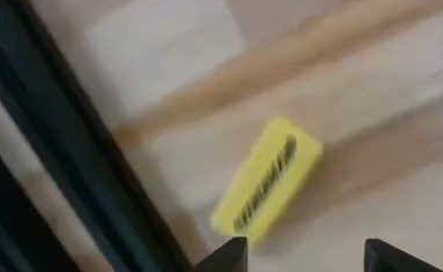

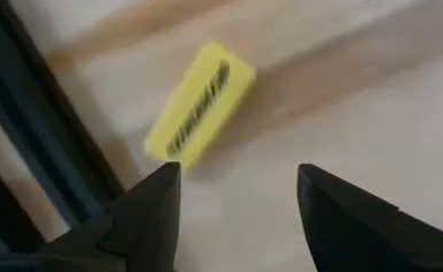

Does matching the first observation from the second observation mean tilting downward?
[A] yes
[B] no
[B]
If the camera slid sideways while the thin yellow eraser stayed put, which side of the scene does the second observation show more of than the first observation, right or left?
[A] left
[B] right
[B]
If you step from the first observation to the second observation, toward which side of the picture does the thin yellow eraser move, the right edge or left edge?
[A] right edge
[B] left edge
[B]
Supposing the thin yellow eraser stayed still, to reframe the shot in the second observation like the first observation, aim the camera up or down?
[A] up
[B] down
[A]
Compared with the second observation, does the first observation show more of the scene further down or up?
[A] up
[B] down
[A]
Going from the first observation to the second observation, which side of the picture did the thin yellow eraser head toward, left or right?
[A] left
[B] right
[A]
